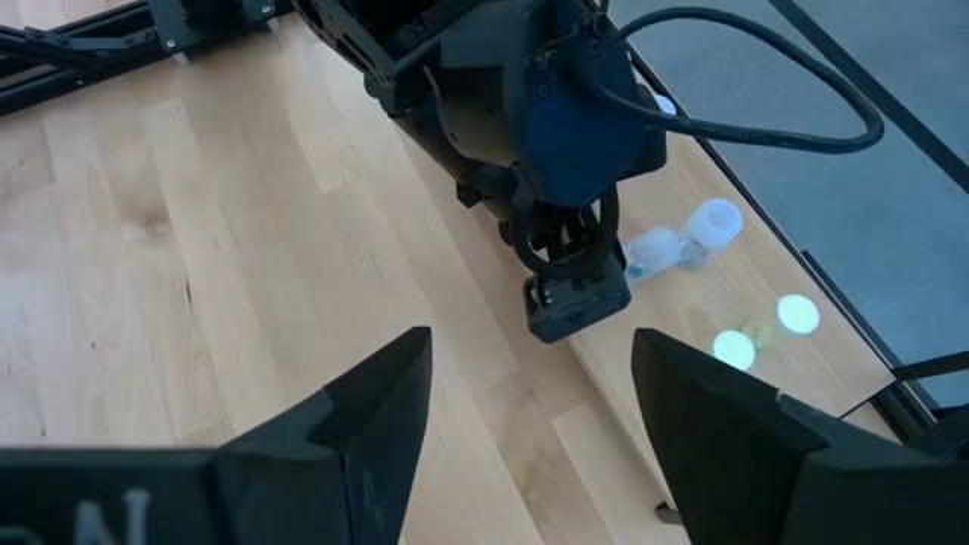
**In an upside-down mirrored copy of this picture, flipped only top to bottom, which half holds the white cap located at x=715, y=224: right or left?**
right

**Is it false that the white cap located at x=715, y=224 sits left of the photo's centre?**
yes

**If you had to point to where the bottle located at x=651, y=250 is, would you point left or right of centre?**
right

